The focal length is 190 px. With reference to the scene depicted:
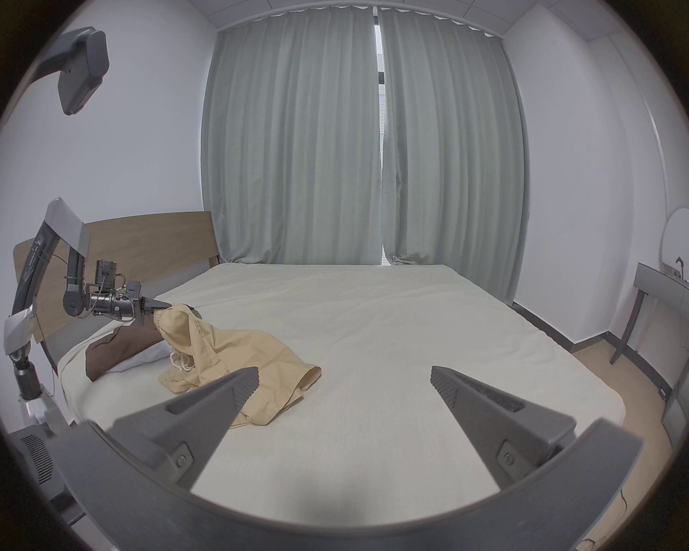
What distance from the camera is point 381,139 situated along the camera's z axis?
1188 mm

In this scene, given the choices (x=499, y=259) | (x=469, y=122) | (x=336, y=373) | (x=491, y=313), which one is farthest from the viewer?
(x=499, y=259)

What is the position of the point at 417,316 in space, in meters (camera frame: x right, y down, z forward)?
(0.286, 0.158, 0.683)

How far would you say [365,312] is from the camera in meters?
0.729

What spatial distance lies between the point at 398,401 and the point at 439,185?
1.438 metres

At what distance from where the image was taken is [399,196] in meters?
1.301

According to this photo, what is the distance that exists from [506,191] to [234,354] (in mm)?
2021

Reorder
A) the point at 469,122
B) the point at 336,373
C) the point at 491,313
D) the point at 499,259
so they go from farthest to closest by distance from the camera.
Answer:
the point at 499,259 → the point at 469,122 → the point at 491,313 → the point at 336,373

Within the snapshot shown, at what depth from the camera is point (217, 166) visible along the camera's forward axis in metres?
1.233

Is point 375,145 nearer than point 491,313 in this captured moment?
No

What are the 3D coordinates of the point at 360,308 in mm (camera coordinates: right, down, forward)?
(66, 135, 761)

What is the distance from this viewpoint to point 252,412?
0.286 meters

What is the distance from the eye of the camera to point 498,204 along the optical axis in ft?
3.901

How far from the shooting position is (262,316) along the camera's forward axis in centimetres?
69.0

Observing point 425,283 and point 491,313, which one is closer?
point 491,313

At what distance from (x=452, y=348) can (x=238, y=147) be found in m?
1.878

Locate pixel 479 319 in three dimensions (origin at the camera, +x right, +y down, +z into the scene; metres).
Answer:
(0.542, 0.174, 0.635)

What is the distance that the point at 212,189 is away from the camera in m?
1.276

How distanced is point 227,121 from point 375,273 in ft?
5.621

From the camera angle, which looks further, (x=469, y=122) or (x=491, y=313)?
(x=469, y=122)

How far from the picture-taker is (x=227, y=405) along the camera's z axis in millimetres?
63

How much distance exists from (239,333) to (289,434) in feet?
1.002

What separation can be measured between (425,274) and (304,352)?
99.9cm
